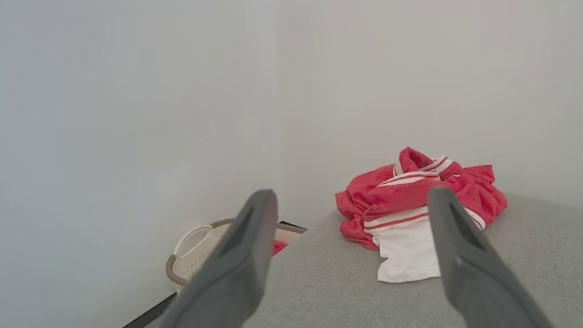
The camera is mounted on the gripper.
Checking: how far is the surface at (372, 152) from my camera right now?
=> About 0.850 meters.
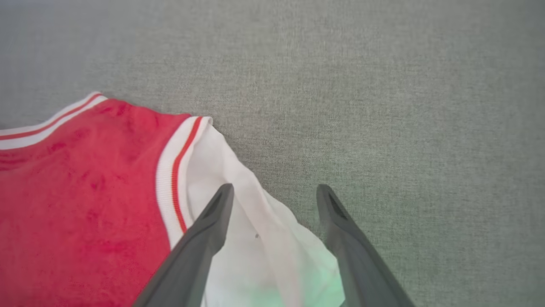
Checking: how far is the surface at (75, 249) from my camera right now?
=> About 0.116 meters.
